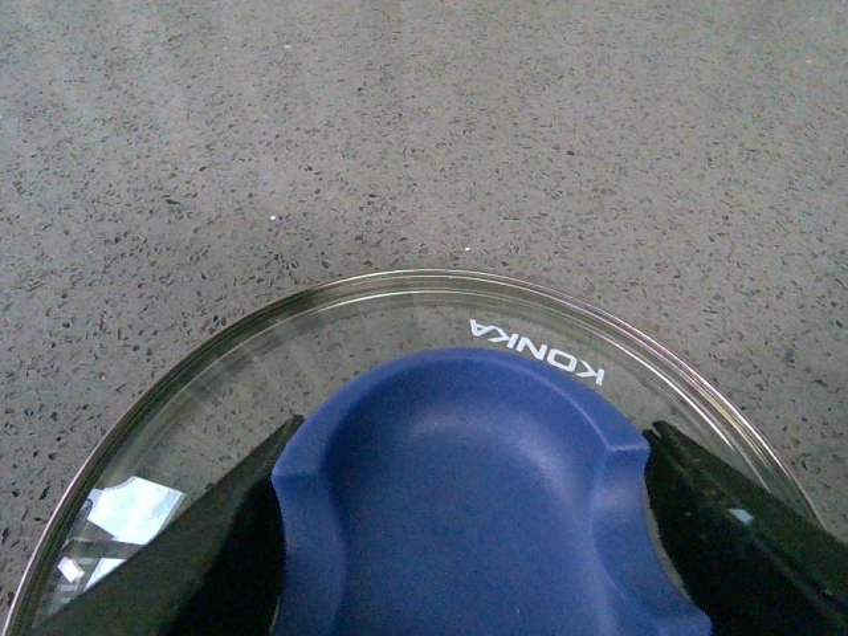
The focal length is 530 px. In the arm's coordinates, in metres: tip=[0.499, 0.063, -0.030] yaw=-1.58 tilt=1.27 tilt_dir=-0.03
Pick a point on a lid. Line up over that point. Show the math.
Lid: pixel (284, 358)
Spot straight below the gripper: (469, 437)
Gap right in the picture ~ -0.043 m
Gap up in the picture ~ 0.034 m
Picture right, in the arm's axes = (cos(yaw), sin(yaw)) = (cos(-1.58), sin(-1.58)) = (-0.009, -1.000)
Picture up, in the arm's axes = (-sin(yaw), cos(yaw)) = (1.000, -0.009)
Move = gap right * picture right + gap up * picture up = -0.043 * (-0.009, -1.000) + 0.034 * (1.000, -0.009) = (0.034, 0.043) m
Goal = tip + move = (0.499, 0.063) + (0.034, 0.043) = (0.533, 0.106) m
Distance to move = sqrt(0.034**2 + 0.043**2) = 0.055 m
Lined up before moving (within 0.02 m)? 0.055 >= 0.02, so no
